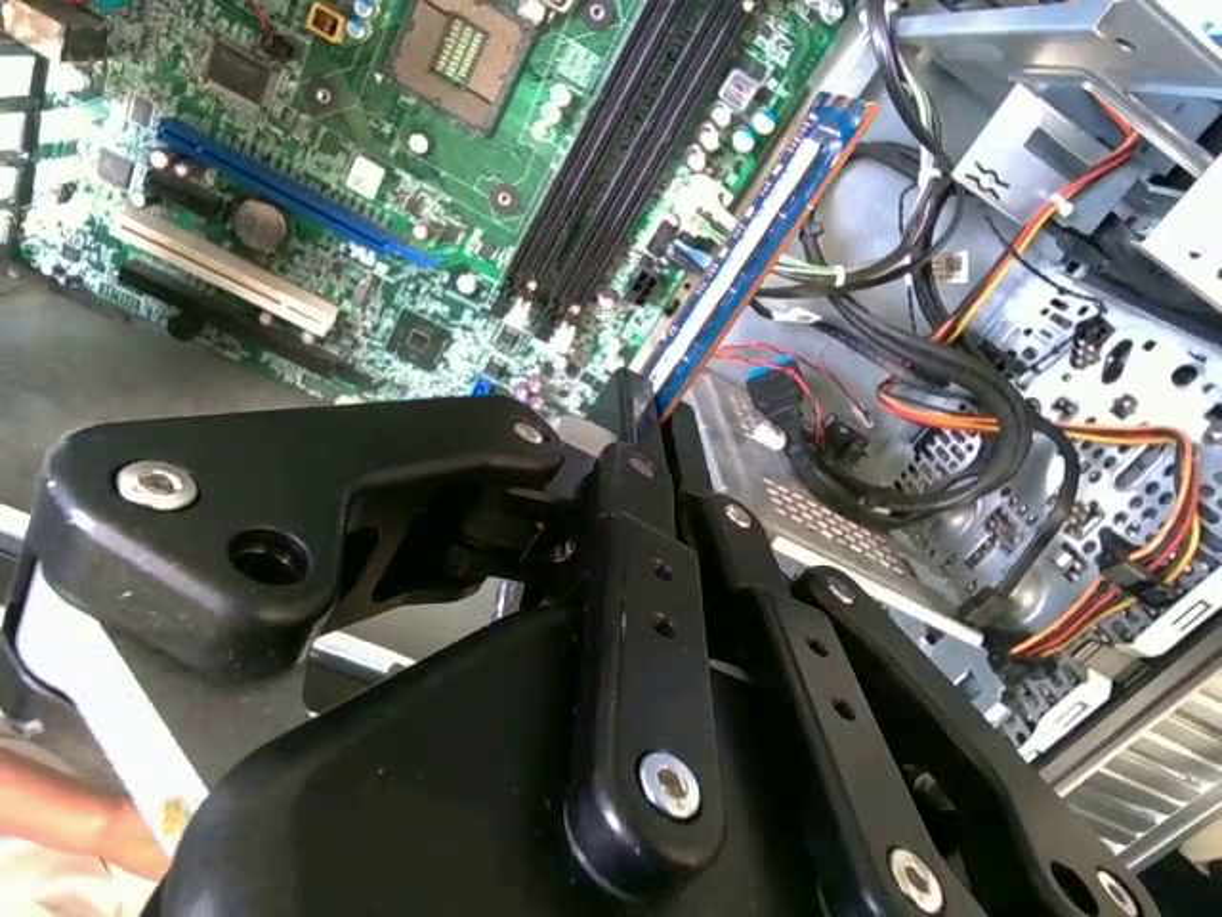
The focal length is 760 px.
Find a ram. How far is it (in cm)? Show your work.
Pixel: (757, 251)
Edge pixels: (653, 389), (849, 100)
Size in pixels = √((849 − 653)² + (389 − 100)²) = 349 px
Actual size ≈ 6.8 cm
Distance = focal length × actual size ÷ size in pixels = 760 × 6.8 ÷ 349 = 14.8 cm
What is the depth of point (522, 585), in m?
0.113
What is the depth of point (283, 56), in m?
0.274
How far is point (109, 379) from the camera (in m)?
0.286
